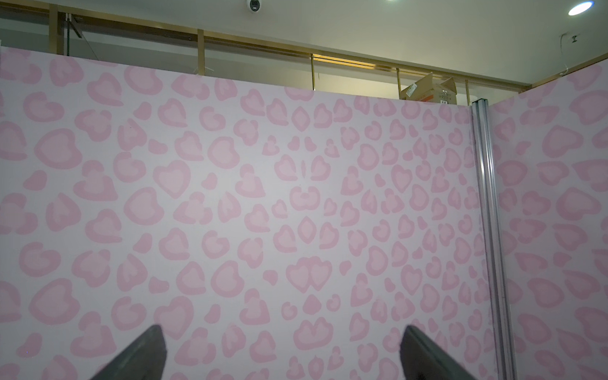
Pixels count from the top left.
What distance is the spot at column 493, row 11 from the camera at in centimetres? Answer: 210.2 cm
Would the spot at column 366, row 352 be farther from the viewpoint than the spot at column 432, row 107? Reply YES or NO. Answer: NO
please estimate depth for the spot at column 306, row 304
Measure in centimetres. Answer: 57.7 cm
